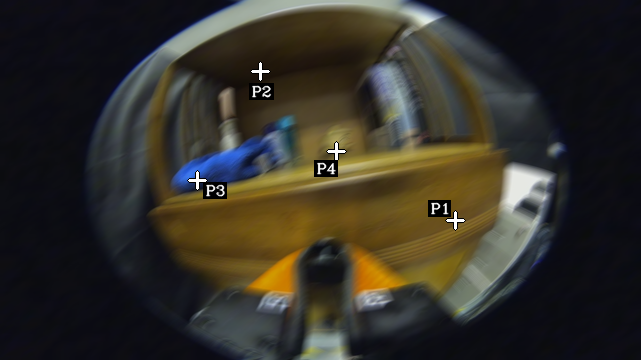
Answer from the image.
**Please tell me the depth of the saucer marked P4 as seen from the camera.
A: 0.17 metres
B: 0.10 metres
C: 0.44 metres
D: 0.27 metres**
C

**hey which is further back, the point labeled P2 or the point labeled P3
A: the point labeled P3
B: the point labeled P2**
B

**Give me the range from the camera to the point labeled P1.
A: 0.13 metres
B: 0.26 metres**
A

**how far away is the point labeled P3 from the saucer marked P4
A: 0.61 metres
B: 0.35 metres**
B

